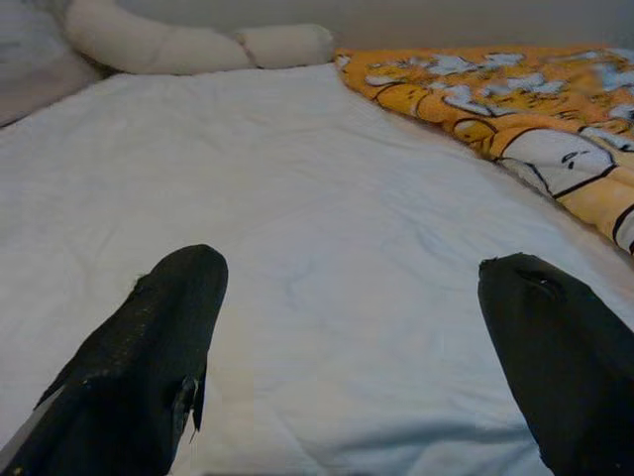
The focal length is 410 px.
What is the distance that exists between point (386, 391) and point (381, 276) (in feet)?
0.429

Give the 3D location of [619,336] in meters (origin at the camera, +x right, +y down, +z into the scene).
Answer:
(0.047, 0.015, 0.064)

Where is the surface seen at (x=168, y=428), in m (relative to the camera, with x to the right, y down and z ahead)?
(-0.026, 0.032, 0.068)

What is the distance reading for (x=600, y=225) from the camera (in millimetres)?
440

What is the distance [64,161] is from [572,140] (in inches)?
29.95

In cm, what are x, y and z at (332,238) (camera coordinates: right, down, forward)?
(1.1, -0.2, 46.9)

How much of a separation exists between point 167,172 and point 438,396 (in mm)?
505

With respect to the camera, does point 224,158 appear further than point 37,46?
No

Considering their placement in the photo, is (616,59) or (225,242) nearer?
(225,242)

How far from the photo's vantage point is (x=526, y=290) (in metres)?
0.081

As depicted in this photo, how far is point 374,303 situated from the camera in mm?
385

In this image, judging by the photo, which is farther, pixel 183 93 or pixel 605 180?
pixel 183 93

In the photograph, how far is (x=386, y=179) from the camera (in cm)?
58.3

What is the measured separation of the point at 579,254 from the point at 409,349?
0.232 metres

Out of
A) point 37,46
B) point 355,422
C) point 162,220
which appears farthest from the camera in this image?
point 37,46

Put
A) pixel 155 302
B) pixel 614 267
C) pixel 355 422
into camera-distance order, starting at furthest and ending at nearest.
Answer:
pixel 614 267
pixel 355 422
pixel 155 302

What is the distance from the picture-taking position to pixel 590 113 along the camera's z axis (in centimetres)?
74.9

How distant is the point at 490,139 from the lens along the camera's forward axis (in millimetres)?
611

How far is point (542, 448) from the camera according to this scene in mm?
75

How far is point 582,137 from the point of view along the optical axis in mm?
515

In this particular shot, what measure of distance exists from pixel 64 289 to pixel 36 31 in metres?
0.906

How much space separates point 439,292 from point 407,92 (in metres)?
0.523

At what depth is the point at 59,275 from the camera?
0.423m
